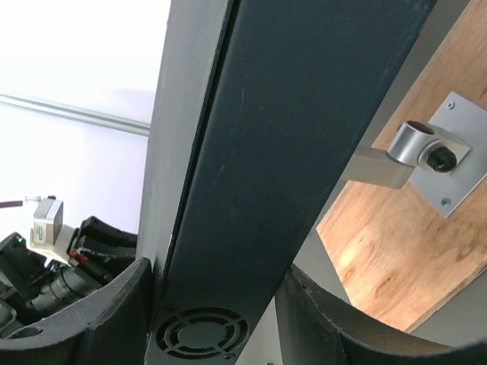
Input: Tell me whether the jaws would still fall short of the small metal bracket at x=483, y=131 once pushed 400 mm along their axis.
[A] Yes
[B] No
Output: [B] No
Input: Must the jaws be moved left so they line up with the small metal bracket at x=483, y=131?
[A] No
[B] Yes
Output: [A] No
